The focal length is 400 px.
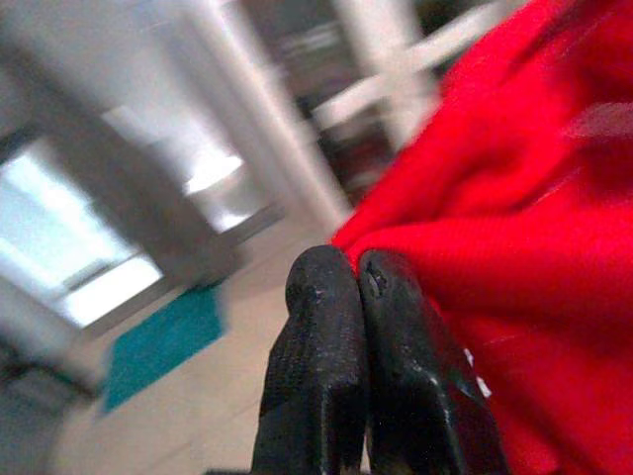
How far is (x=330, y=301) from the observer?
6.9 cm

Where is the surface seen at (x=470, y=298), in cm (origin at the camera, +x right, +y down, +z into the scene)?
(3.4, 1.3, 9.1)

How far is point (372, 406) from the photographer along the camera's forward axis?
64 mm

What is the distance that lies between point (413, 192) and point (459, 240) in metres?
0.023

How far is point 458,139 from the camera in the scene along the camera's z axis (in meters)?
0.105

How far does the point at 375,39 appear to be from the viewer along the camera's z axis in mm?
968

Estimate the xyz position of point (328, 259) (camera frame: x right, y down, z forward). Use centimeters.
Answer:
(0.2, 0.4, 8.2)

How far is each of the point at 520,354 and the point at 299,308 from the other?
2.33 inches

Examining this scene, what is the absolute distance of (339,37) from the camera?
3.226ft

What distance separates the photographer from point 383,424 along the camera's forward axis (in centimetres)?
6.3

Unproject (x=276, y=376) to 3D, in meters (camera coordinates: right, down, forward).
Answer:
(-0.007, 0.021, 0.063)

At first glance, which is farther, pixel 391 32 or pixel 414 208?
pixel 391 32

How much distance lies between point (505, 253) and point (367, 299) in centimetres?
3.2

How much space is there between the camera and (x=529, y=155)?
10.2cm

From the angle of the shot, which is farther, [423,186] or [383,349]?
[423,186]

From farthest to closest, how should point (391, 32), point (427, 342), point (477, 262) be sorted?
point (391, 32)
point (477, 262)
point (427, 342)

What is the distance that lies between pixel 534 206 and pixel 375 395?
0.212 ft

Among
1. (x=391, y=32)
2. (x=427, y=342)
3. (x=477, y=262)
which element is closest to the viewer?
(x=427, y=342)

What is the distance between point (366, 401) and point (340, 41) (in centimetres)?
105.7

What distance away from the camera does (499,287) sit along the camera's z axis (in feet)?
0.284

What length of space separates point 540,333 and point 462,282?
0.071 feet

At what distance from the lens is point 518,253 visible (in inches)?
3.28
